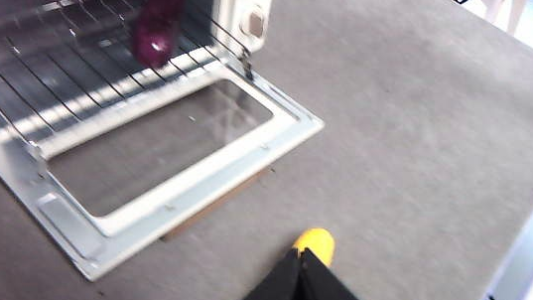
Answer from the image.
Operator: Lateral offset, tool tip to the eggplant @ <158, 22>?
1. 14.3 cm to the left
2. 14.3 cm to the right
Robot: 1. 14.3 cm to the left
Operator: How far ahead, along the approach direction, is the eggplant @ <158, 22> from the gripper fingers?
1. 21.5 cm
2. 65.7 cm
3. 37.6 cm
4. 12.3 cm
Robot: 3. 37.6 cm
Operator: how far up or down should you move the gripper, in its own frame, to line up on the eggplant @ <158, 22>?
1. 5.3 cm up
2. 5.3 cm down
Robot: 1. 5.3 cm up
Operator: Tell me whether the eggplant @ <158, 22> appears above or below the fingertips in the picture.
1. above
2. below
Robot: 1. above
